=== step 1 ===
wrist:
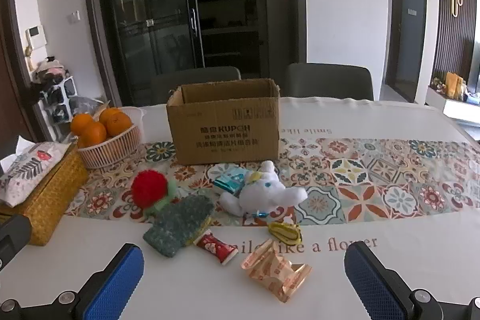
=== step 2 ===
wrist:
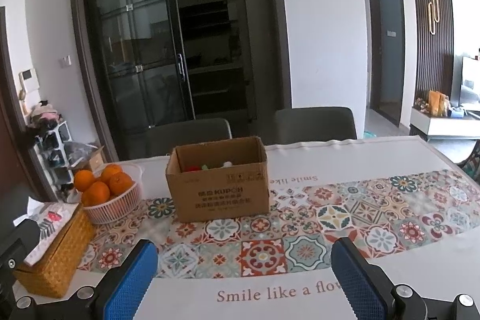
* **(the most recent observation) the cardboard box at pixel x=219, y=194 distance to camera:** 23 inches
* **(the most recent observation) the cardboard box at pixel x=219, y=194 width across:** 9 inches
